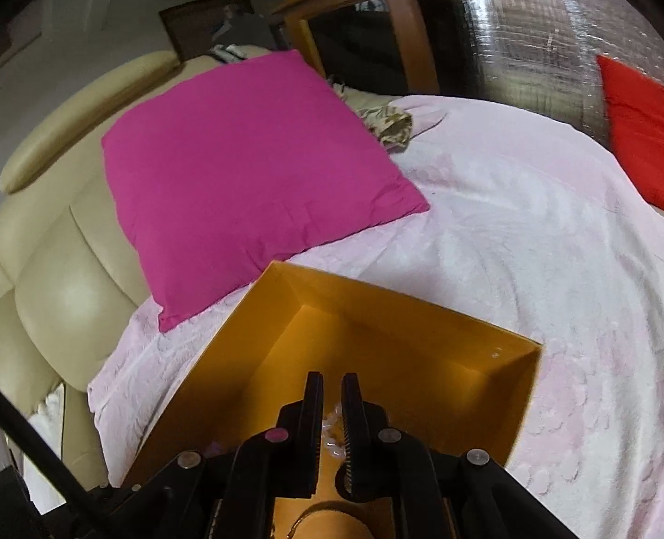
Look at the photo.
The distance from the camera to the surface at (322, 148) is 32.6 cm.
The surface at (551, 200) is at a depth of 29.6 cm.
The surface at (147, 413) and the surface at (268, 100) are 41.2 cm apart.
